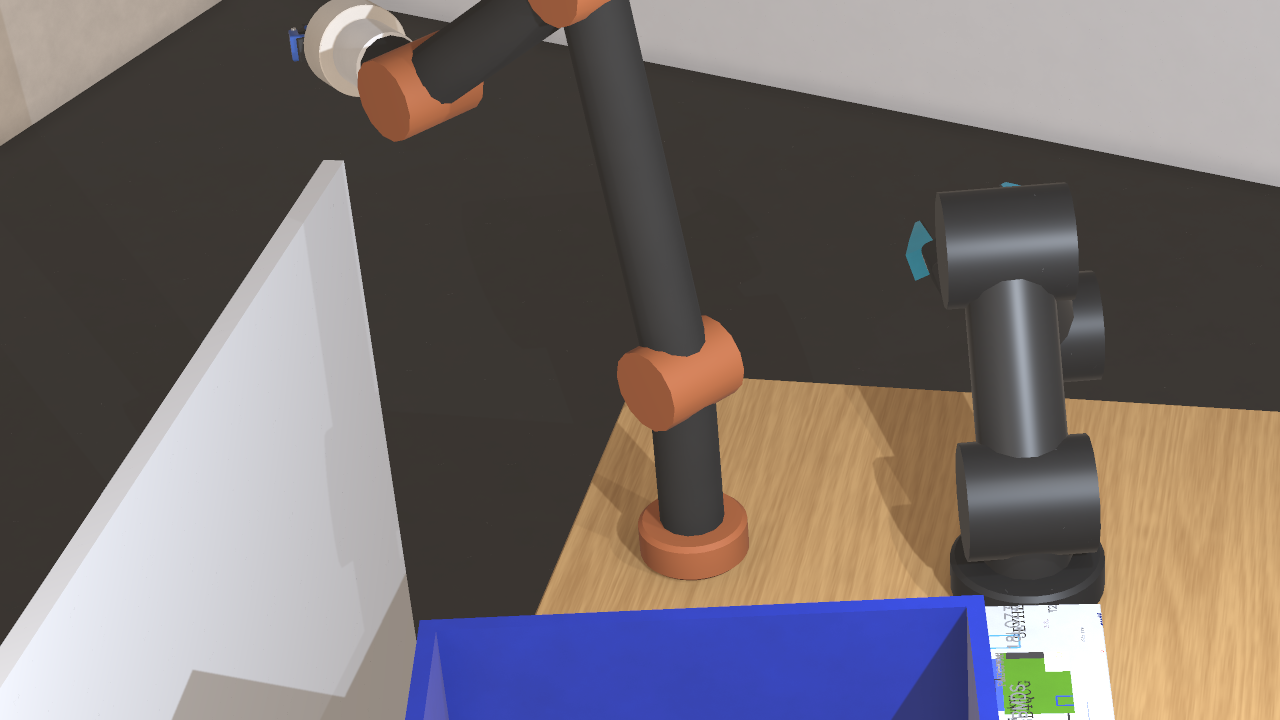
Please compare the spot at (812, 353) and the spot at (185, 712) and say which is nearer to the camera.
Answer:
the spot at (185, 712)
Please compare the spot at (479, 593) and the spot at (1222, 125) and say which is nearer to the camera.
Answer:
the spot at (479, 593)
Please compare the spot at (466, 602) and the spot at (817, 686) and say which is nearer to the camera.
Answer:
the spot at (817, 686)
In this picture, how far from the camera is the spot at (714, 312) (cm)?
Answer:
425 centimeters
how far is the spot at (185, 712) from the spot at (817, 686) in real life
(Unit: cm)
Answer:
60 centimeters
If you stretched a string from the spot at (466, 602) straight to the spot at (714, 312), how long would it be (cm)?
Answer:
76 centimeters
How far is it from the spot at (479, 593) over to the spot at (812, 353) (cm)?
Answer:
71 centimeters
